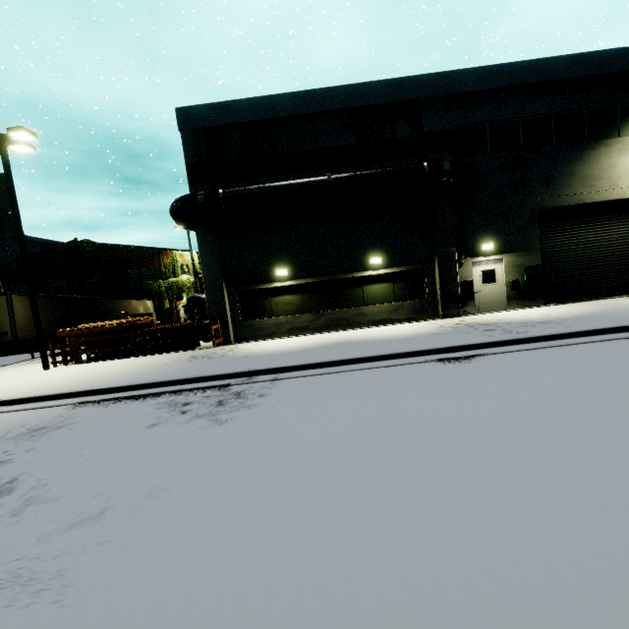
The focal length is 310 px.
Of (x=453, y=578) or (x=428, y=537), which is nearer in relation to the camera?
(x=453, y=578)

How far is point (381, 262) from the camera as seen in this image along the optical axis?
14.9m

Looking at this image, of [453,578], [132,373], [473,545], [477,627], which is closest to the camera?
[477,627]

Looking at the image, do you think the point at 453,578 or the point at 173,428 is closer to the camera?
the point at 453,578

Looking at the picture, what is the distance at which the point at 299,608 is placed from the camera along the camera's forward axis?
7.58 ft

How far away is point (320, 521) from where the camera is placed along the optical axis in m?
3.14

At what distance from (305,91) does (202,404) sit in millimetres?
14015

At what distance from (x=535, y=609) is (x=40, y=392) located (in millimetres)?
11852

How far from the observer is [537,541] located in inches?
103

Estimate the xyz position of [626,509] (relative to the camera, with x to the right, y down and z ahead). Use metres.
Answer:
(2.83, 1.77, 2.85)

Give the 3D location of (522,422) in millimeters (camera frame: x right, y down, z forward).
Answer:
(3052, 1580, 4617)

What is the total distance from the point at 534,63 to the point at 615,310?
37.2ft

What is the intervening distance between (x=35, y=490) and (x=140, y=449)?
133 cm

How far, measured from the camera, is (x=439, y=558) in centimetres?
258

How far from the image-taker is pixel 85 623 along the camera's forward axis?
240 centimetres

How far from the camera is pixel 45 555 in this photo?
3.15 m

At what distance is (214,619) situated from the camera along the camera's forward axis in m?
2.30

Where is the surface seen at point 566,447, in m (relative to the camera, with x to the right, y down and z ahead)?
(3.09, 1.63, 3.86)

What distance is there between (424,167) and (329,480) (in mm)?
13408

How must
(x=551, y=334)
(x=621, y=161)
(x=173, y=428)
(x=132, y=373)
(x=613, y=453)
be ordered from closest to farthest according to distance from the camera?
(x=613, y=453) < (x=173, y=428) < (x=551, y=334) < (x=132, y=373) < (x=621, y=161)

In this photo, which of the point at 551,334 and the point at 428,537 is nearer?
the point at 428,537

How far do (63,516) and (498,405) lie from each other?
20.8 ft

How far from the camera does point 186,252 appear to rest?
3216 cm
